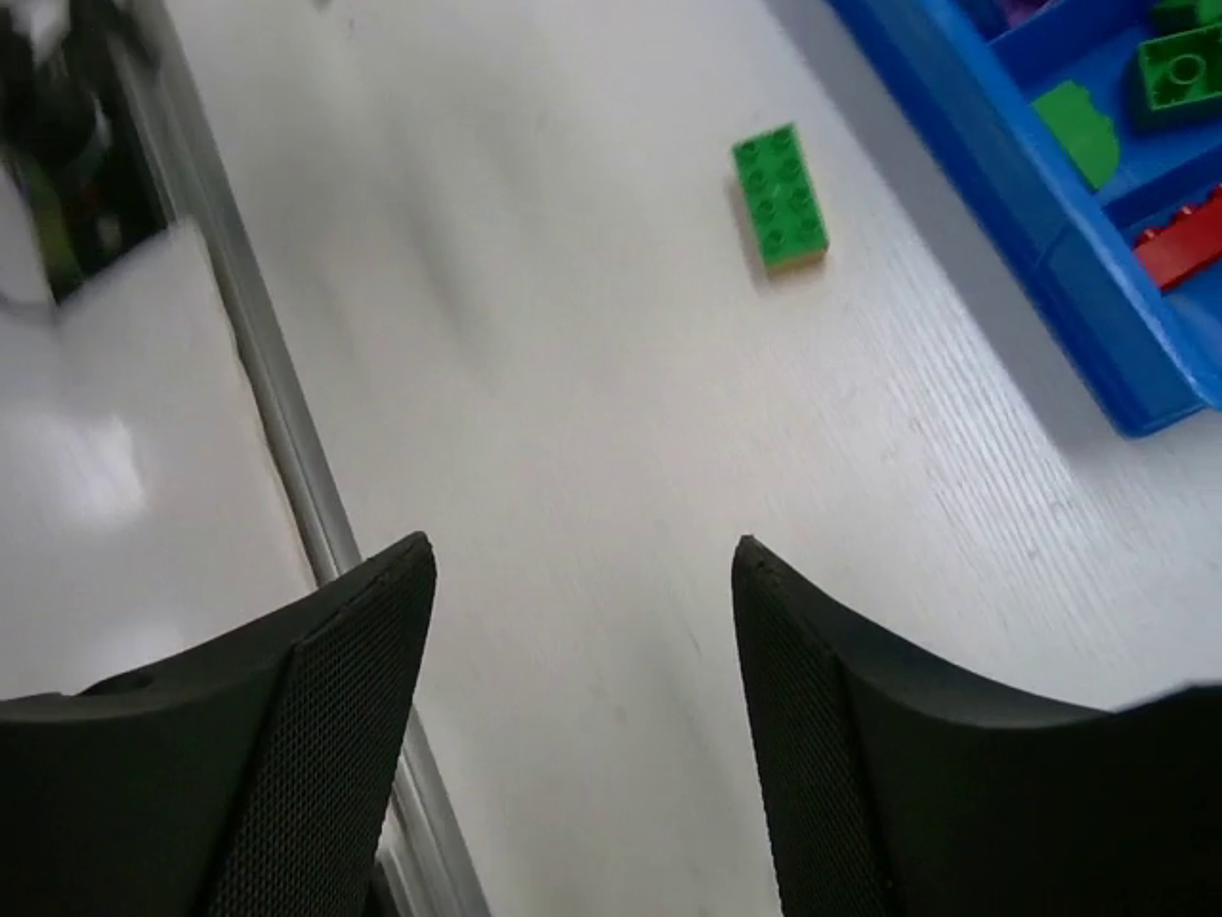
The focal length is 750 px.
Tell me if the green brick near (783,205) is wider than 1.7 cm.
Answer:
yes
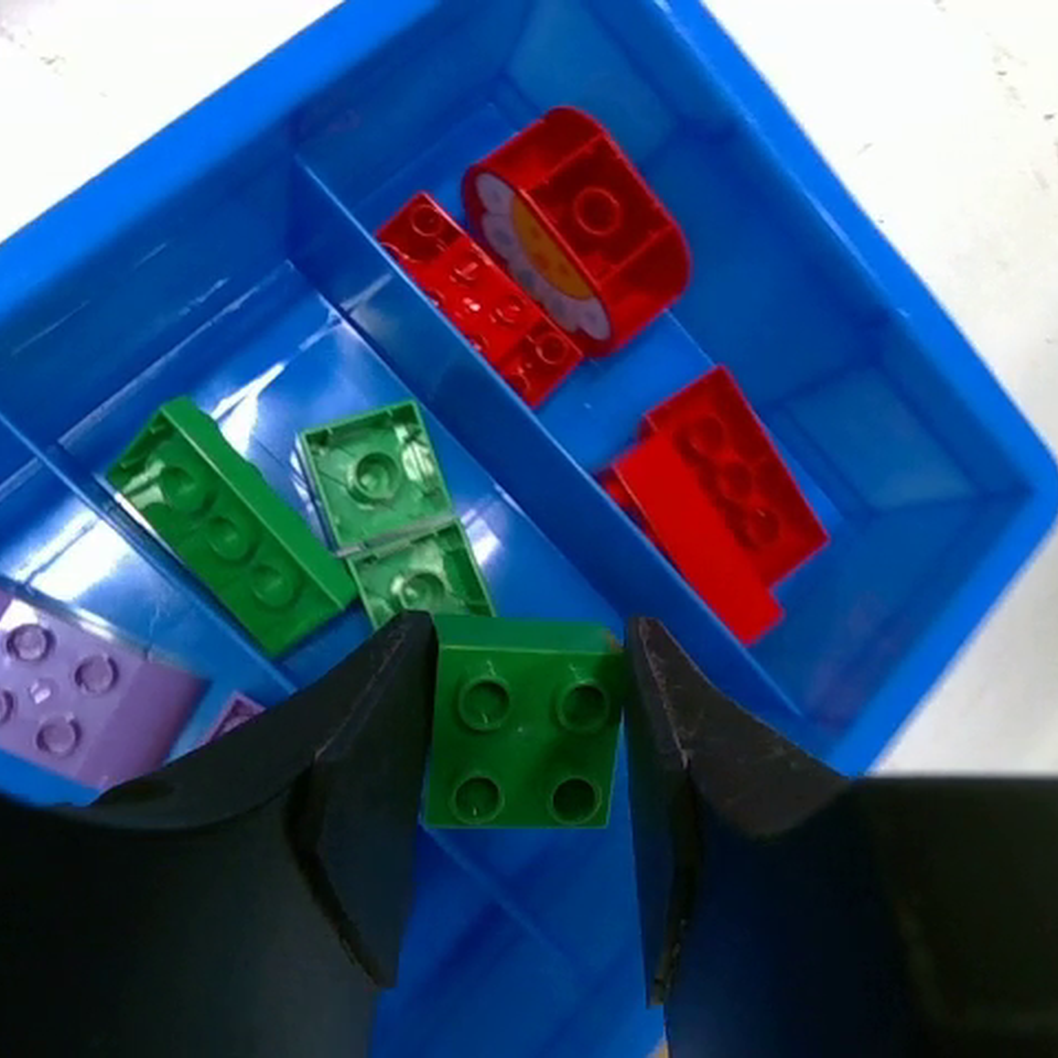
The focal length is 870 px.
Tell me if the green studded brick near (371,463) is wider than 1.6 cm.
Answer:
yes
